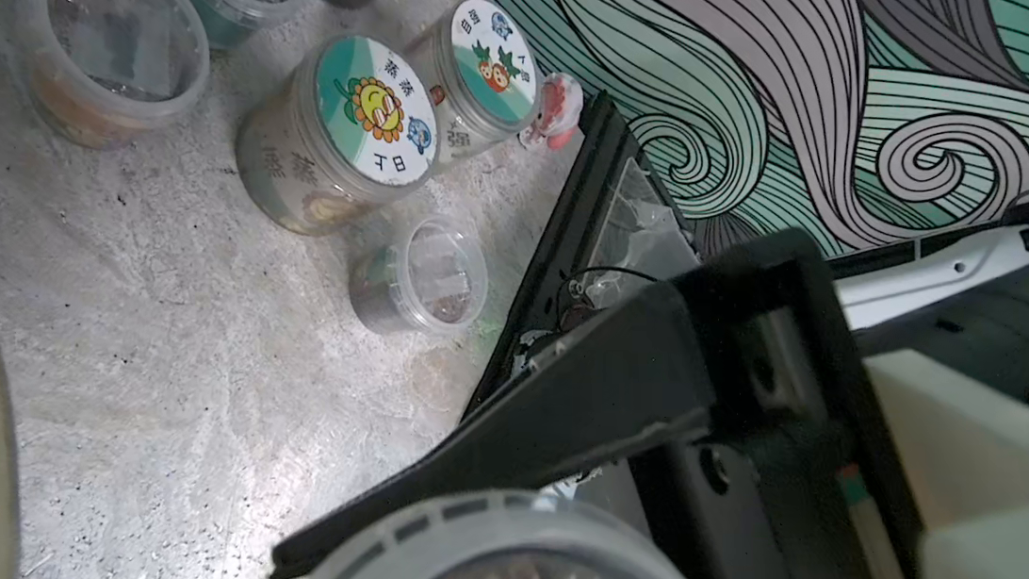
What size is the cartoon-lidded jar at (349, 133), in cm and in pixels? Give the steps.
True size ≈ 11.2 cm
Edge pixels: (268, 215), (414, 69)
Size in pixels = √((414 − 268)² + (215 − 69)²) = 206 px
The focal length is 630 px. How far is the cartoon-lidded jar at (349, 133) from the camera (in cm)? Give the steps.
Distance = focal length × true size ÷ size in pixels = 630 × 11.2 ÷ 206 = 34.3 cm
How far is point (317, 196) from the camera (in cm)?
34.0
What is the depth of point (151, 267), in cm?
32.1
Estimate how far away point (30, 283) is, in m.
0.285
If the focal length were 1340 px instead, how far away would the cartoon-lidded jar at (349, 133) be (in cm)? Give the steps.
Distance = focal length × true size ÷ size in pixels = 1340 × 11.2 ÷ 206 = 72.9 cm
